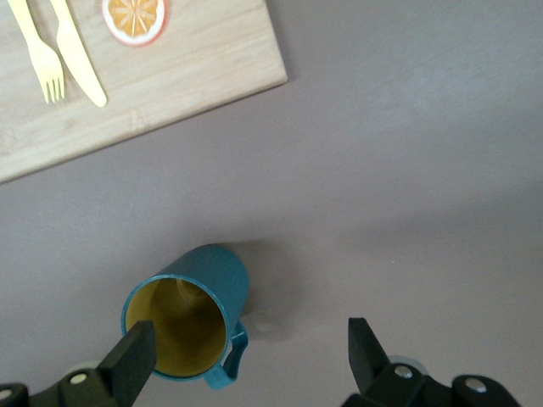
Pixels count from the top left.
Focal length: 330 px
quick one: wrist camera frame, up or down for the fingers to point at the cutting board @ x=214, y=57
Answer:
Up.
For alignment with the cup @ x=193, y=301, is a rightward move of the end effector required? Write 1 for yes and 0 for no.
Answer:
0
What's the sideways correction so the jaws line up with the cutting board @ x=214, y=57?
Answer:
Left: 40 mm.
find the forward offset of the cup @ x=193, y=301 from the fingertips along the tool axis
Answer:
Approximately 158 mm.
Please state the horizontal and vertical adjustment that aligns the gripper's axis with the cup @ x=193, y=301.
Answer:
Left: 68 mm and down: 55 mm.
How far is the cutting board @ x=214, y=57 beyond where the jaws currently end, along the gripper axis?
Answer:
Approximately 142 mm.
